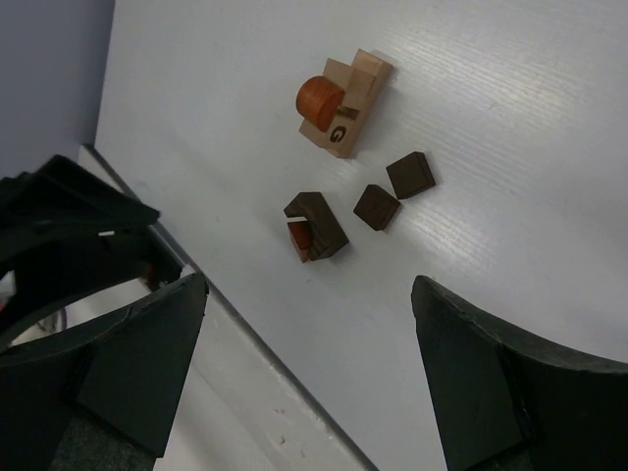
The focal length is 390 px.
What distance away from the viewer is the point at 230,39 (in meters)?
0.45

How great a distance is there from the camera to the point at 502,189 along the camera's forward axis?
27.7 centimetres

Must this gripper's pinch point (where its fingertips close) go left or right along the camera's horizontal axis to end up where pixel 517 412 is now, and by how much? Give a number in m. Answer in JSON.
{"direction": "right", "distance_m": 0.040}

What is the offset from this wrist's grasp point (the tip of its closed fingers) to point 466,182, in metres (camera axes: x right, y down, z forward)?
(0.115, -0.058, 0.143)

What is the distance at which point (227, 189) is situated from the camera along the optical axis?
0.48 metres

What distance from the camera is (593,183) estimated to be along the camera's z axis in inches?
9.55

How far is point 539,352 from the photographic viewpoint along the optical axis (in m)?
0.07

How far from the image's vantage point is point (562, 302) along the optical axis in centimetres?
26.0

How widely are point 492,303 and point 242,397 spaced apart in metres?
0.34

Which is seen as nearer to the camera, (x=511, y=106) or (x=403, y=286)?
(x=511, y=106)

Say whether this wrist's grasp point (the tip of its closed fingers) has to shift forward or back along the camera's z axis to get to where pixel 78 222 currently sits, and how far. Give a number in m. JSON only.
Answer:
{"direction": "forward", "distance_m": 0.101}

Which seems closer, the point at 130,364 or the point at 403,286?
the point at 130,364

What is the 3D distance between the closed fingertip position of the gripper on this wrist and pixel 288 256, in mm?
273

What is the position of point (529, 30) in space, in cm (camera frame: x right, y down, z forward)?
(14.0, -13.7, 25.6)

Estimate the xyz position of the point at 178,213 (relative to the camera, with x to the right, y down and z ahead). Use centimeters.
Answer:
(-20.7, -2.9, 55.4)

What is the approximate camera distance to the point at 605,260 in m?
0.24

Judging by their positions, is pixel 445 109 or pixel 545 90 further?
pixel 445 109

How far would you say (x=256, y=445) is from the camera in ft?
1.67

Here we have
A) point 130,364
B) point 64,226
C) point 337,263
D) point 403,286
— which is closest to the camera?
point 130,364

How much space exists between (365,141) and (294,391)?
28.1 centimetres

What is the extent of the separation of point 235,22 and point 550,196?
1.253ft

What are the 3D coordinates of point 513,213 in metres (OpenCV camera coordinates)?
(0.137, -0.015, 0.274)

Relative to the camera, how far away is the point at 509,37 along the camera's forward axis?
0.26 metres

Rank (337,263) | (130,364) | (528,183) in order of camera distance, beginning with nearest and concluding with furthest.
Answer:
(130,364)
(528,183)
(337,263)

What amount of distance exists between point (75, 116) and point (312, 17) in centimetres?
56.5

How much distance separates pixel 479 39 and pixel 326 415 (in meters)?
0.38

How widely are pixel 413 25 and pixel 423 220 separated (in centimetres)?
15.7
